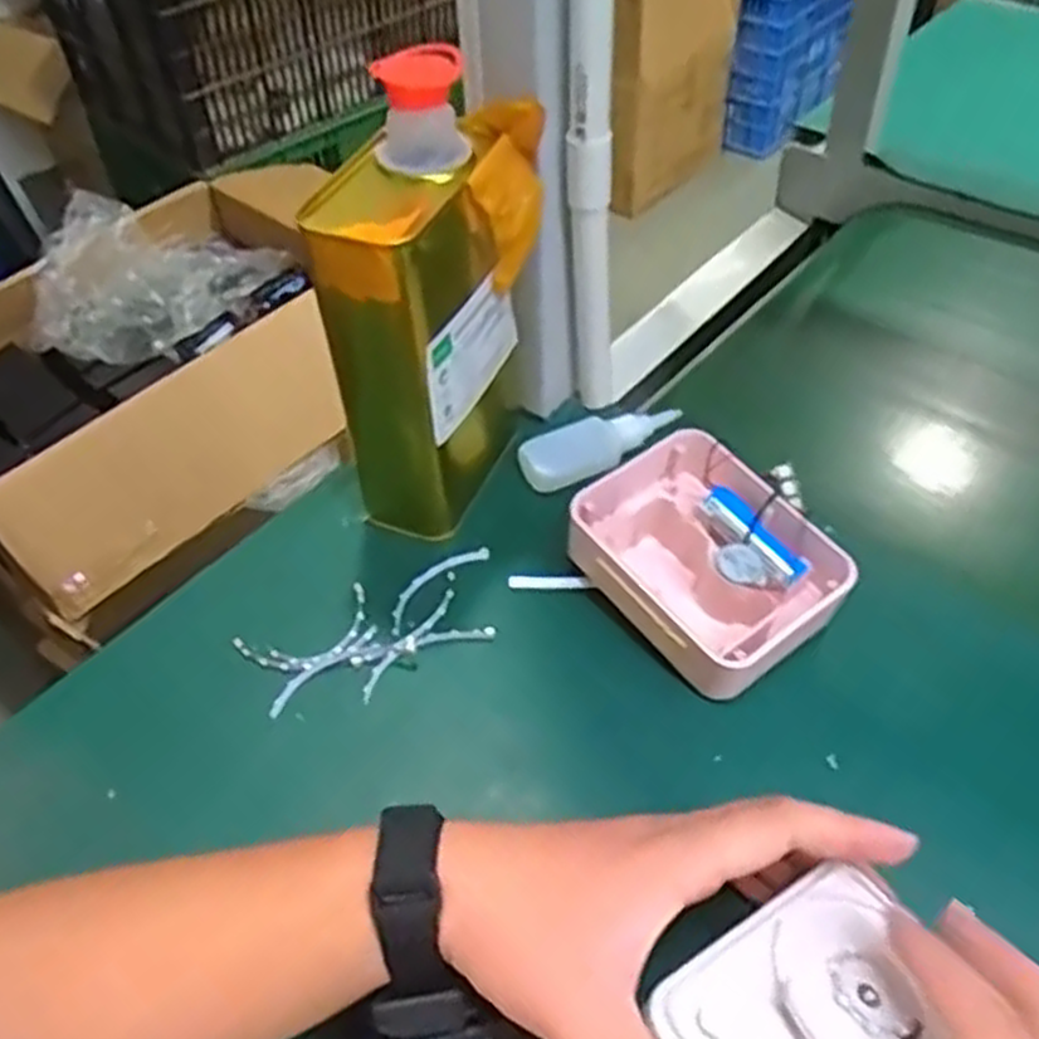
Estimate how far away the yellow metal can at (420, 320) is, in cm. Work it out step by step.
Endpoints: (445, 42), (377, 523)
True span ≈ 26.4 cm
Span in the image = √((445 − 377)² + (523 − 42)²) = 486 px
Focal length ≈ 960 px
Distance from the camera = focal length × true span / span in the image = 960 × 26.4 / 486 = 52.1 cm
